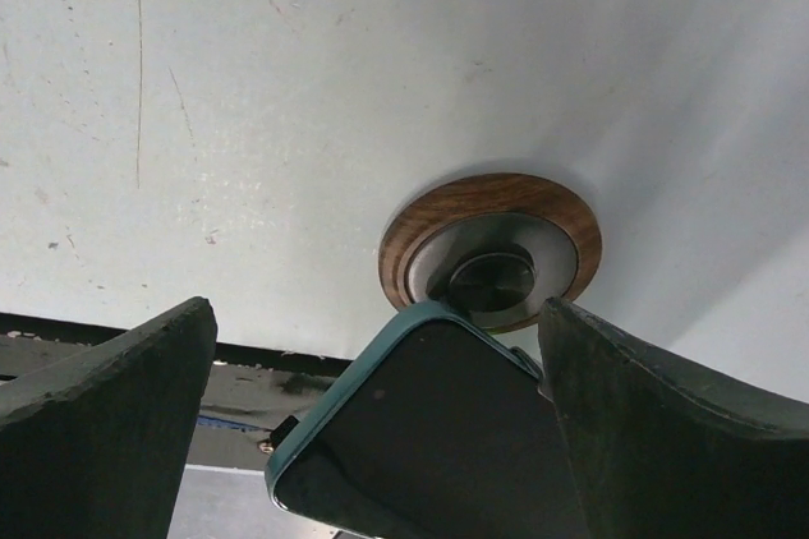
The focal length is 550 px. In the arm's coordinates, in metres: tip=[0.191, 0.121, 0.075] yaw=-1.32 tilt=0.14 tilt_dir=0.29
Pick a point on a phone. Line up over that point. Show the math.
Phone: at (422, 457)
Where the gripper would land: (373, 304)
Offset right in the picture ~ 0.014 m
Offset up in the picture ~ -0.040 m
Picture right, in the arm's axes = (cos(yaw), sin(yaw)) = (cos(-1.32), sin(-1.32)) = (0.248, -0.969)
Picture up, in the arm's axes = (-sin(yaw), cos(yaw)) = (0.969, 0.248)
Move = offset right * picture right + offset up * picture up = 0.014 * (0.248, -0.969) + (-0.040) * (0.969, 0.248) = (-0.035, -0.023) m
Goal = tip + move = (0.191, 0.121) + (-0.035, -0.023) = (0.156, 0.098) m
Distance to move = sqrt((-0.035)**2 + (-0.023)**2) = 0.042 m
Already lined up (within 0.02 m)? 0.042 >= 0.02, so no
